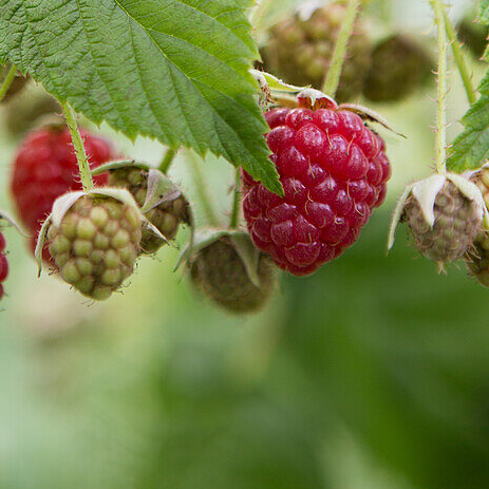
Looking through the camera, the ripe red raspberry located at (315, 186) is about 18 centimetres away.
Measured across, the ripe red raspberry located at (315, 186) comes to 2 centimetres.
